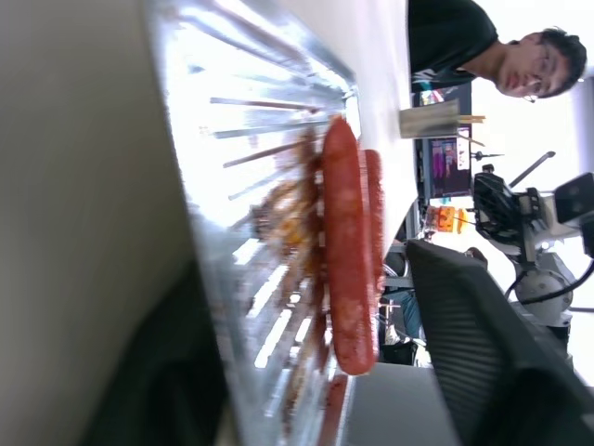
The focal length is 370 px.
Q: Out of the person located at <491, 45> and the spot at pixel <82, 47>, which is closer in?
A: The spot at pixel <82, 47> is in front.
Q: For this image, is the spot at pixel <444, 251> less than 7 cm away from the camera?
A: No
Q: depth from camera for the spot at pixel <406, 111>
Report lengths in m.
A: Roughly 0.523 m from the viewpoint.
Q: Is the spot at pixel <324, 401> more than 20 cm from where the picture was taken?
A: No
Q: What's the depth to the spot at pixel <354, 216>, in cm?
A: That's 13.1 cm.
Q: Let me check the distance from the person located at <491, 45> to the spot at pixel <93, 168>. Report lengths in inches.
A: About 47.2 in, straight-line.
